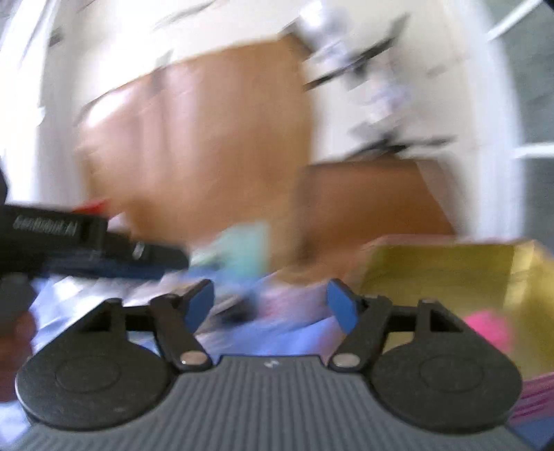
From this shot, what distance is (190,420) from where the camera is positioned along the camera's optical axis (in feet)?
0.12

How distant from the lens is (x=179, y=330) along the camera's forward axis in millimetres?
69

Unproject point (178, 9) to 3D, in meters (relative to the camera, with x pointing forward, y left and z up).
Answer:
(0.537, 0.273, 0.632)

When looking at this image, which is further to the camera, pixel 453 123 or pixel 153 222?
pixel 153 222

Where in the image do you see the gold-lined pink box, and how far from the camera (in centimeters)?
[450,274], 34.2 centimeters

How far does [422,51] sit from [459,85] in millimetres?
115

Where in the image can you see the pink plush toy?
(487,328)

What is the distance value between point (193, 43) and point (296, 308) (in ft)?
2.21

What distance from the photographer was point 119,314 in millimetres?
72

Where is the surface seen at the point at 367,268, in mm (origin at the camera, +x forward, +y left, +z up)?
(403, -162, -78)

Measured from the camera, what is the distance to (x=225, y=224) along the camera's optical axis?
0.61 m

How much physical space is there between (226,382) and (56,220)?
12.0cm

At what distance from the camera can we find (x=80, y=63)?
26.07 inches

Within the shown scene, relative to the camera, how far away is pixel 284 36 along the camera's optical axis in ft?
1.61

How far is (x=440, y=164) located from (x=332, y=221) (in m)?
0.27

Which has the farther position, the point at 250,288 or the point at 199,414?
the point at 250,288

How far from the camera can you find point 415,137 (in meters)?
0.47

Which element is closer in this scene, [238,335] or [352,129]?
[238,335]

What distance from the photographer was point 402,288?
0.35 meters
